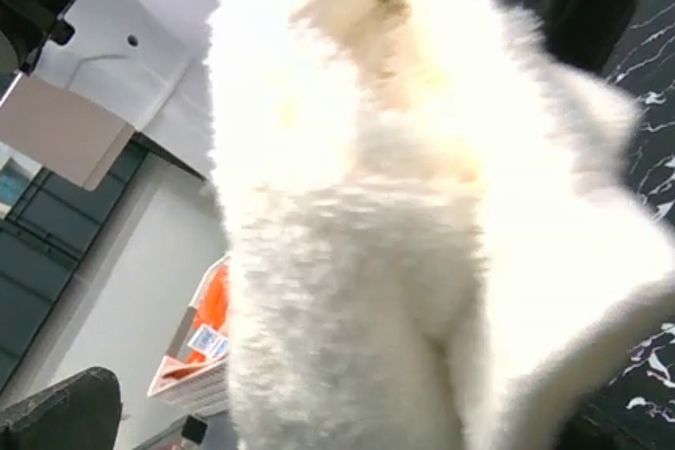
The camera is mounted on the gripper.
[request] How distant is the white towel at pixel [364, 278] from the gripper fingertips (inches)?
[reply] 2.8 inches
